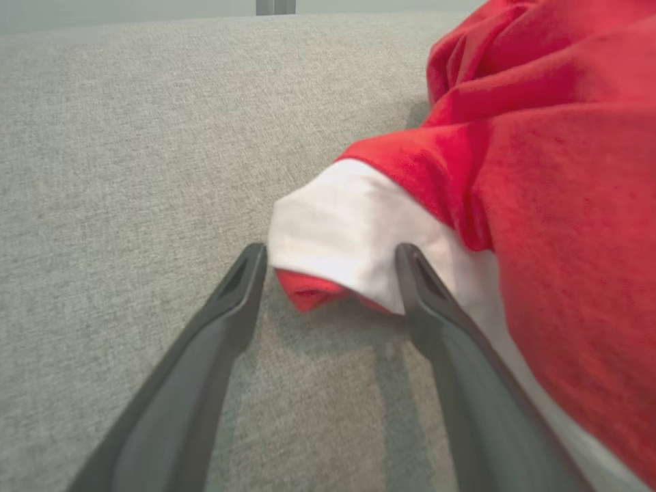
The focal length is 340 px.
depth of the surface at (417,367)
Answer in centimetres. Tell me briefly.
The surface at (417,367) sits 11.6 centimetres from the camera.
Camera distance of the surface at (160,211) in centimetres? Answer in a sentence.
Measured from the camera, the surface at (160,211) is 13.2 centimetres away.
How much distance separates the camera from the surface at (258,199) in centimetres? Answer in a sentence.
The surface at (258,199) appears at a camera distance of 14.3 centimetres.
Note to self: check how much farther the surface at (160,69) is from the camera than the surface at (418,463). Answer in centimetres. Answer in a sentence.
How much farther the surface at (160,69) is than the surface at (418,463) from the camera: 9.6 centimetres.
Does the surface at (426,431) or the surface at (333,98) sit farther from the camera? Answer in a sentence.
In terms of distance to the camera, between the surface at (426,431) and the surface at (333,98) the larger belongs to the surface at (333,98).
Give the 3D distance separating the surface at (426,431) and the surface at (417,367). Answer in centimetres. Reply in plain English.
Straight-line distance, the surface at (426,431) to the surface at (417,367): 1.9 centimetres.
